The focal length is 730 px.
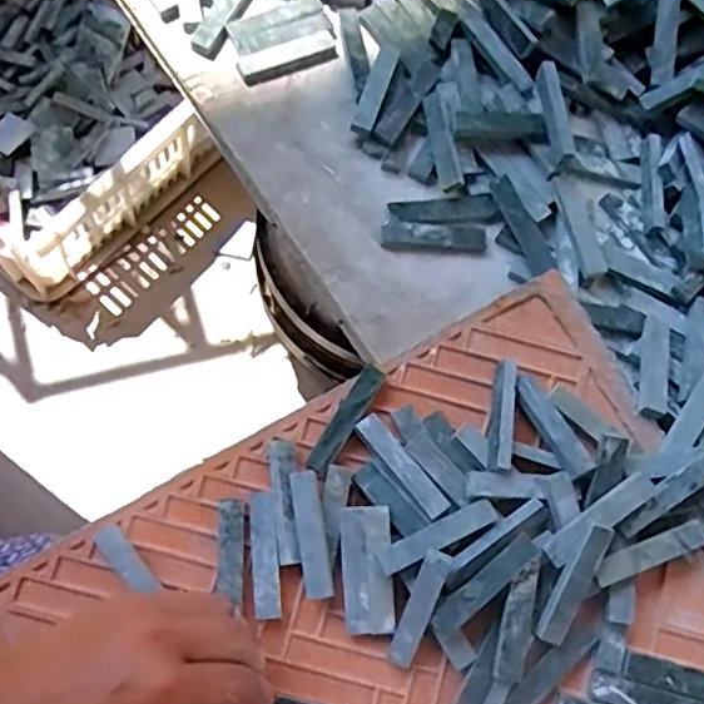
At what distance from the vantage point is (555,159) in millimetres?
431

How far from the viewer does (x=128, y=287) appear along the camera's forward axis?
0.895 metres

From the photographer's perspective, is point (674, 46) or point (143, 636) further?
point (674, 46)

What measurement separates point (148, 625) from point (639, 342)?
30.3 cm

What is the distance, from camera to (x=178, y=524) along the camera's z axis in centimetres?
38.5

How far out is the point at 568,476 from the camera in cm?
37.0

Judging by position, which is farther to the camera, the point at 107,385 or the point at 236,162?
the point at 107,385

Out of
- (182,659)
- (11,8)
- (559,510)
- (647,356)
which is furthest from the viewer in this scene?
(11,8)

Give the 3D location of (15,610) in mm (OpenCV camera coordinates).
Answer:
(-173, 133, 367)

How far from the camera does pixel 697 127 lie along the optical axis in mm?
441

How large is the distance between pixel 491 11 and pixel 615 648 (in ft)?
1.222

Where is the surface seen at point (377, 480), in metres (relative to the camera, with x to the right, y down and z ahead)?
(0.013, 0.067, 0.380)

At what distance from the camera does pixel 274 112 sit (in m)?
0.448

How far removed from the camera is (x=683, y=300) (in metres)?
0.426

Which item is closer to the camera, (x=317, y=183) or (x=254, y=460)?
(x=254, y=460)

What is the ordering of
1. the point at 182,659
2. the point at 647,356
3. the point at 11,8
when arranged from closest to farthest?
the point at 182,659 → the point at 647,356 → the point at 11,8

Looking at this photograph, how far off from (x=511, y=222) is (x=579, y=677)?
9.94 inches

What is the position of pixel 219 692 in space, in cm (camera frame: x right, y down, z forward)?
(-5.5, 14.2, 29.6)

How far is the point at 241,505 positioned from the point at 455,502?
11.1 centimetres

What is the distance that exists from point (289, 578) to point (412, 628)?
0.221 ft

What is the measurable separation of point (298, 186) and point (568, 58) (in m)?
0.181

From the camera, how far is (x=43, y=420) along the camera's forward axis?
86.1 cm

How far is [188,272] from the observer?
2.991 feet
